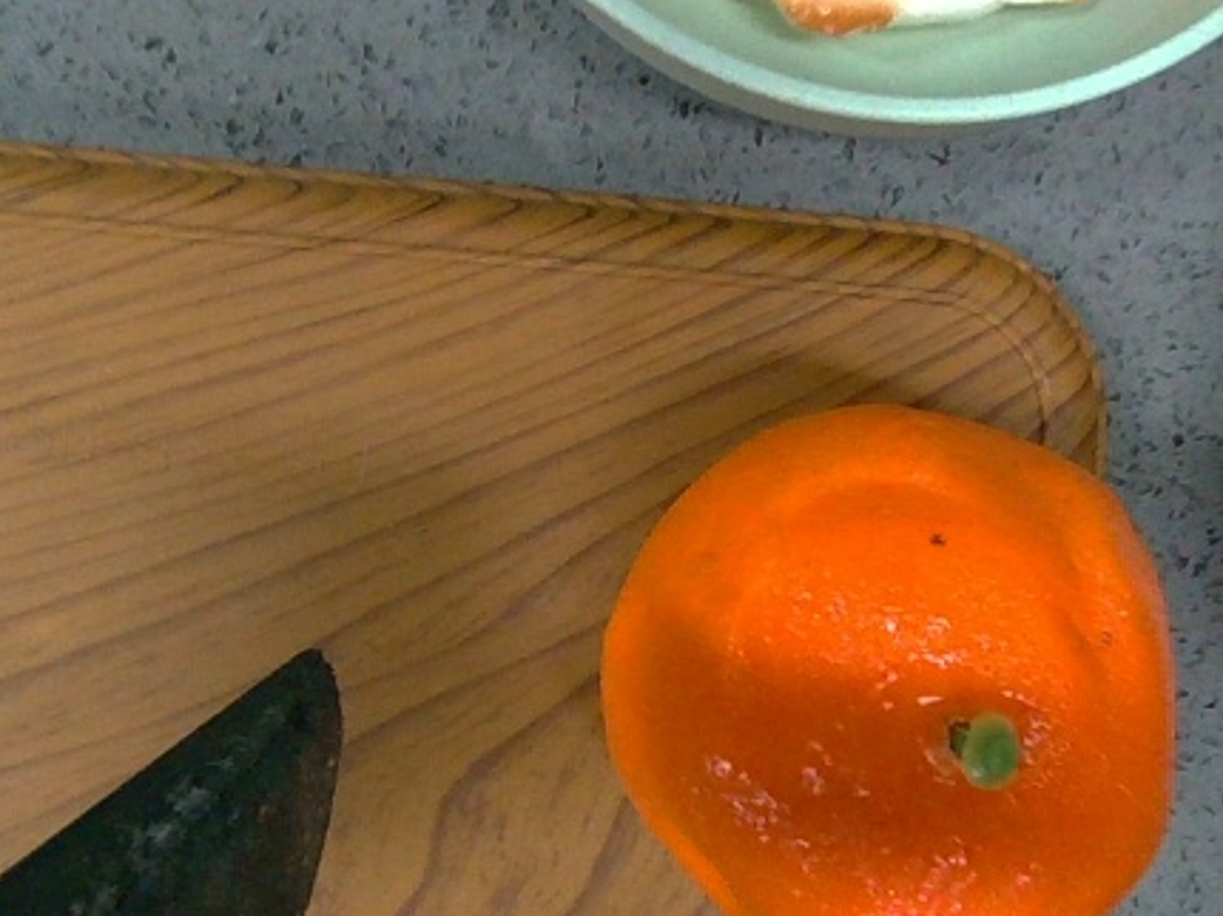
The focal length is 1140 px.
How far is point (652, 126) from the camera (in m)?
0.194
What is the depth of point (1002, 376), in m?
0.186
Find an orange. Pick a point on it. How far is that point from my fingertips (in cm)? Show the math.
Where the fingertips would meet: at (812, 697), depth ≈ 10.2 cm
Orange: at (885, 675), depth ≈ 12.5 cm
Forward = object depth − fingertip depth = 12.5 − 10.2 = 2.3 cm
Right of the fingertips ≈ 1.0 cm
Down from the fingertips ≈ 0.2 cm
Total distance = √(forward² + right² + down²) = √(2.3² + 1.0² + 0.2²) = 2.5 cm
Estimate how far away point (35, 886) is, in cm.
7.0
